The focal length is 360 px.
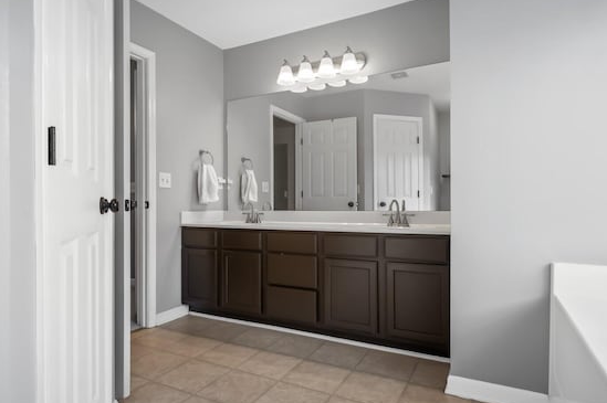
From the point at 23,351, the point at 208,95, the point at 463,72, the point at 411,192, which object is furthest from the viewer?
the point at 208,95

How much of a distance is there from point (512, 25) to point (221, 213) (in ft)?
9.07

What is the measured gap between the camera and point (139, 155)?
2881mm

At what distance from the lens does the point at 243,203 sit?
348 centimetres

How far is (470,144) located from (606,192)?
23.4 inches

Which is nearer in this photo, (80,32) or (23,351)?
(23,351)

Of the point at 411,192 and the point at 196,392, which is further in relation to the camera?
the point at 411,192

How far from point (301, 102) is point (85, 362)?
2.60m

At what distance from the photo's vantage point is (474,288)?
1.77 meters

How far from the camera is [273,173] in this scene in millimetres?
3355

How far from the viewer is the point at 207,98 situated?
3.44m

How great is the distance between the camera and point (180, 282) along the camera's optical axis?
10.5 feet

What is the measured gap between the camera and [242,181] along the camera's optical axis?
3.50m

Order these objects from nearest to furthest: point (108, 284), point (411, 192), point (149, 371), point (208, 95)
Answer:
point (108, 284) < point (149, 371) < point (411, 192) < point (208, 95)

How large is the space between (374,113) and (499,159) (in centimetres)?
137

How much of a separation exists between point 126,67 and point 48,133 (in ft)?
3.33

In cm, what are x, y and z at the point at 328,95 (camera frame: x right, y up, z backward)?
(22, 91, -310)

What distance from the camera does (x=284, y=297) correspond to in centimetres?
273

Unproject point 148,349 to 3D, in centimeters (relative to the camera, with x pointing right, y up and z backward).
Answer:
(-103, -99, -244)

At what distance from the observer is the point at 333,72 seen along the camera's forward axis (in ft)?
9.82

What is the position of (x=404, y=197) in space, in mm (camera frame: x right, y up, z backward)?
(778, 34, -2768)

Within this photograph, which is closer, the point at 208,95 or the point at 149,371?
the point at 149,371

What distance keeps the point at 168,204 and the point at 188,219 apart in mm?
240
